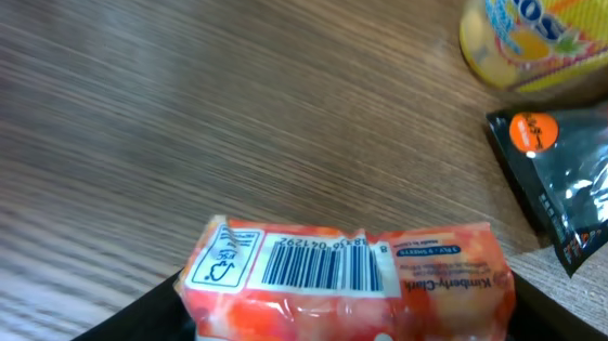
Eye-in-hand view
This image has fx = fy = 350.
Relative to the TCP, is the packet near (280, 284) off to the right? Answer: No.
